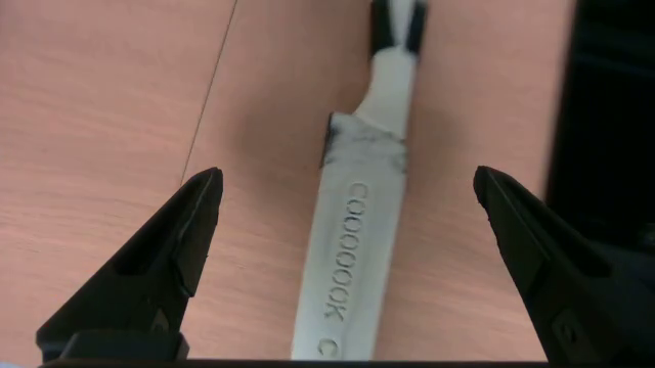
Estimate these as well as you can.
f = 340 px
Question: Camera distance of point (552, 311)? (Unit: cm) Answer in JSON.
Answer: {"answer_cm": 8.6}

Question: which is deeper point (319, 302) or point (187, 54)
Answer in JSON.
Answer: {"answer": "point (187, 54)"}

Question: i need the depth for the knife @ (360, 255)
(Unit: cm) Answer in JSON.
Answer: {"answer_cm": 17.9}

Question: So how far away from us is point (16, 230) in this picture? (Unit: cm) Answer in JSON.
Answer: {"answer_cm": 18.8}

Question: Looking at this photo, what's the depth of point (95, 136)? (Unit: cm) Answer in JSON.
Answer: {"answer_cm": 19.8}

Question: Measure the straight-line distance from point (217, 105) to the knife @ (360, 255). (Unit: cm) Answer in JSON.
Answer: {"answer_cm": 12.3}

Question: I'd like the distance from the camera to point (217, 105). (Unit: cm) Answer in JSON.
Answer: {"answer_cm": 20.3}

